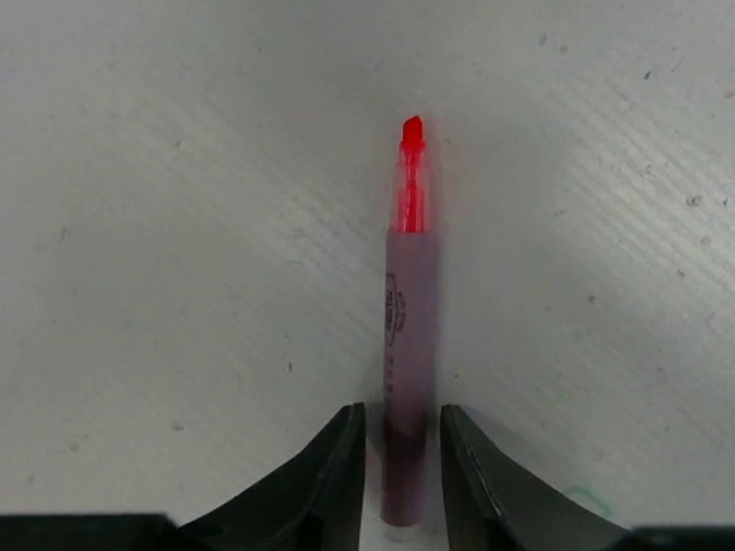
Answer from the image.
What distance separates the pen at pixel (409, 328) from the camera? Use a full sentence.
The depth of the pen at pixel (409, 328) is 0.141 m.
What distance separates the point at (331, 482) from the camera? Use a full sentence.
The depth of the point at (331, 482) is 0.093 m.
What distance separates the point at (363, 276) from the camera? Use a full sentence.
The depth of the point at (363, 276) is 0.147 m.
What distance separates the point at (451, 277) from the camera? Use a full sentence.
The depth of the point at (451, 277) is 0.142 m.
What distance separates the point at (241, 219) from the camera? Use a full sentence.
The depth of the point at (241, 219) is 0.153 m.
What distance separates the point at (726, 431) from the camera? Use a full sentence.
The depth of the point at (726, 431) is 0.132 m.
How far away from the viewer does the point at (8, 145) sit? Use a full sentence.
The camera is separated from the point at (8, 145) by 0.166 m.
